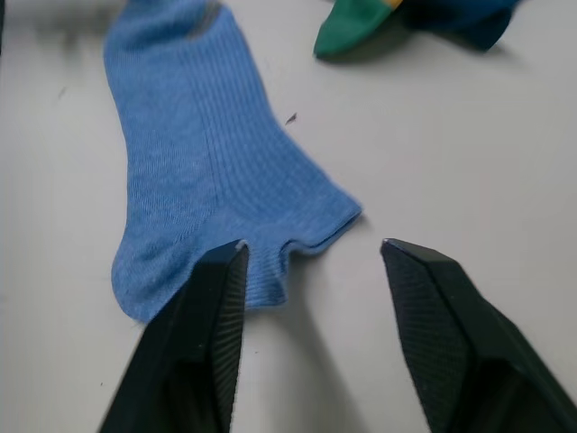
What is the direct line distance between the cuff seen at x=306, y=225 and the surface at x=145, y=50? about 15.6cm
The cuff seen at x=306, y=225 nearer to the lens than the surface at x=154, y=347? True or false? false
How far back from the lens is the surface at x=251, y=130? about 16.6cm
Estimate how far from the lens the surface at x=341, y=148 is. about 16.1cm
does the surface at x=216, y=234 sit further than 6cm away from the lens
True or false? true
